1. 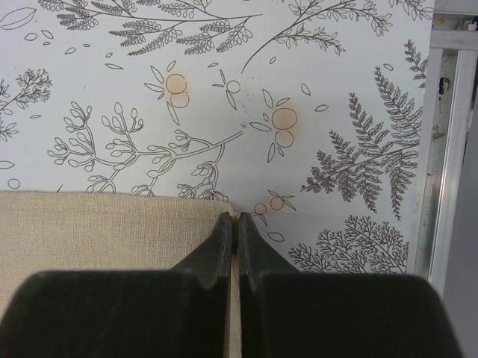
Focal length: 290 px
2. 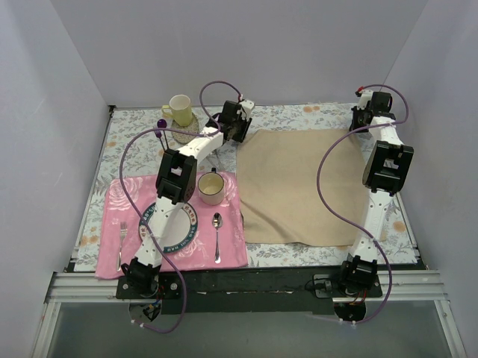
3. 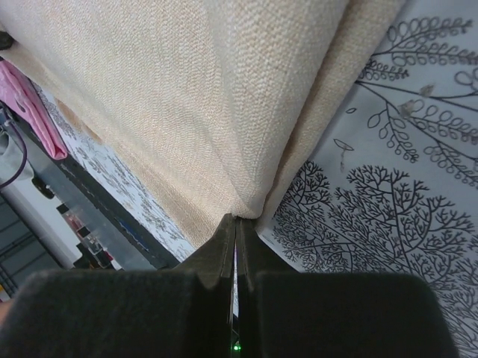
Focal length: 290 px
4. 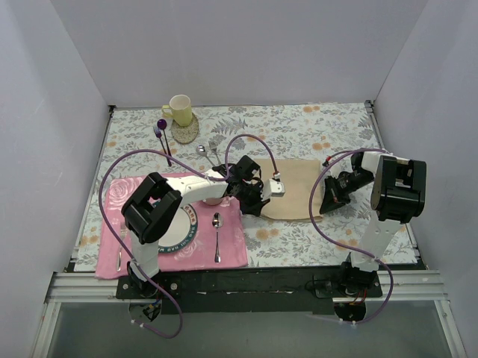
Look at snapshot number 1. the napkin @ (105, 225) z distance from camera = 154 mm
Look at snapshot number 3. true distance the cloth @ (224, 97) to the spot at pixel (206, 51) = 16 mm
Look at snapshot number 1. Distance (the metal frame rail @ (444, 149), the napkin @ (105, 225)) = 194 mm
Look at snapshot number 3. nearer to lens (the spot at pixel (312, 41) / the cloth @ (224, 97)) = The spot at pixel (312, 41)
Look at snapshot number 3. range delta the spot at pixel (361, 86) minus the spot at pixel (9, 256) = -2086 mm
